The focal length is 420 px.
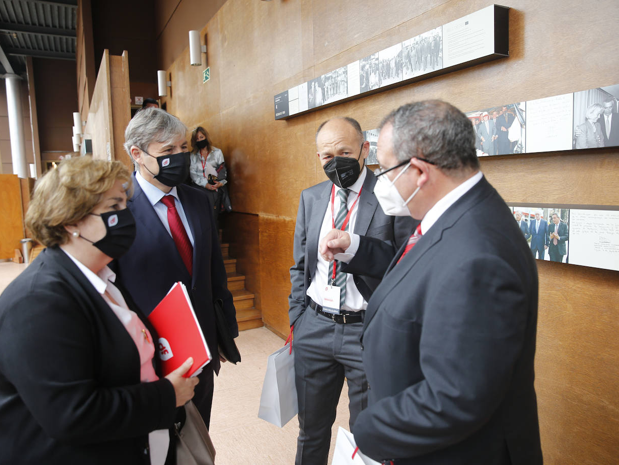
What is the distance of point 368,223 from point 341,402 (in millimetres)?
1839

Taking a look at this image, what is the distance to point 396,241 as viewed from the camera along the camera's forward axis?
5.86ft

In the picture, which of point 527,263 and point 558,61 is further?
point 558,61

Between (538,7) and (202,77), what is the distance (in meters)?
5.44

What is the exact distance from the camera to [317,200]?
6.68ft

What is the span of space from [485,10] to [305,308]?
1.61m

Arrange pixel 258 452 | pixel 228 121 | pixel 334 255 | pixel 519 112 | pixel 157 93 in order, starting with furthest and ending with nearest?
pixel 157 93 → pixel 228 121 → pixel 258 452 → pixel 519 112 → pixel 334 255

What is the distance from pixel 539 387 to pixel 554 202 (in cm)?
88

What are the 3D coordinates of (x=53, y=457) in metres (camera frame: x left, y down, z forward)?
(0.61, 0.54, 1.02)

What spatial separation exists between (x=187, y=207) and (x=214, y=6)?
16.4 feet

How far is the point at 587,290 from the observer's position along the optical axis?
1.77m

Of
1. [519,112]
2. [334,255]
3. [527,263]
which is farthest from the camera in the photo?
[519,112]

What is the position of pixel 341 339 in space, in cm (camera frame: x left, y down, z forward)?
(-14, 45, 176)

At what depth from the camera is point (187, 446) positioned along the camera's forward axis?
1335 mm

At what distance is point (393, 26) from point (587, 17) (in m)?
1.25

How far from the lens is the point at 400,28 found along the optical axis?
260cm

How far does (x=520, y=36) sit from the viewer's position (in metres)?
1.92

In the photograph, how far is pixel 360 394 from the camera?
1770 mm

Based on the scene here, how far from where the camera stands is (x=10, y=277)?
7.58 meters

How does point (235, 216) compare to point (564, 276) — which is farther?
point (235, 216)

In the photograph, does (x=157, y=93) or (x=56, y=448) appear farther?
(x=157, y=93)

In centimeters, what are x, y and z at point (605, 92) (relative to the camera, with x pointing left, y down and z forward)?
(-111, -52, 157)

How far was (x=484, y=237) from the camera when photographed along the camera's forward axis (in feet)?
2.88
